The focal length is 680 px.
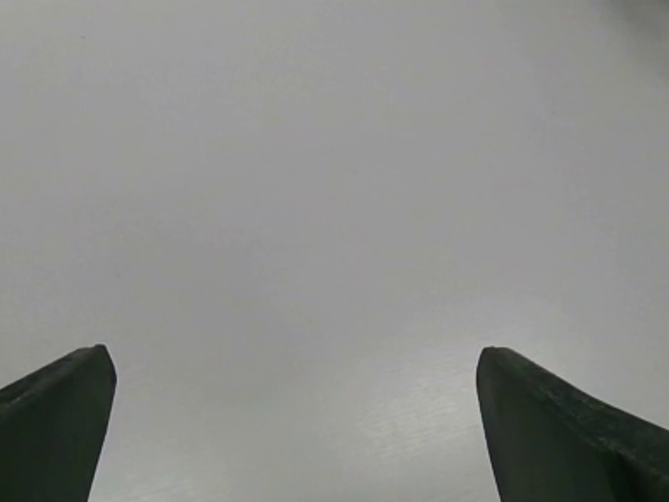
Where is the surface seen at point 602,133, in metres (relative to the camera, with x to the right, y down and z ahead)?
(0.219, -0.096, 0.558)

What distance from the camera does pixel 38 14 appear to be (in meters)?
0.51

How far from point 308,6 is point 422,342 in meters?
0.29

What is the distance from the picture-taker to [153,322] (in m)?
0.43

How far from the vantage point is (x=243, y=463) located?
403mm

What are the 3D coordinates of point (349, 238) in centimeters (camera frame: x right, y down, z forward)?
(1.1, -0.9, 47.9)

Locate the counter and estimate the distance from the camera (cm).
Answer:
[279, 122], 50.7 cm

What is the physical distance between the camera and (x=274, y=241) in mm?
467

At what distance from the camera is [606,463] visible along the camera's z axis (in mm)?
85

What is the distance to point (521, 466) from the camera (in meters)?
0.12

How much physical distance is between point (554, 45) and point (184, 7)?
0.31 m

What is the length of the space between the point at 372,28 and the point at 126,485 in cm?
39.6

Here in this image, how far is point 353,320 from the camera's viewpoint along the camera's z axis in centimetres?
45.3

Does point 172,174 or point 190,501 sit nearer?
point 190,501

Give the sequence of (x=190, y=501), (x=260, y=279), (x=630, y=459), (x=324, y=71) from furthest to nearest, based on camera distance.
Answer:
1. (x=324, y=71)
2. (x=260, y=279)
3. (x=190, y=501)
4. (x=630, y=459)

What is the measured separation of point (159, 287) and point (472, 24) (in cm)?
34.8

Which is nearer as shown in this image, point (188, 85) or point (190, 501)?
point (190, 501)

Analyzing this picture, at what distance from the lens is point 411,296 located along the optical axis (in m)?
0.47
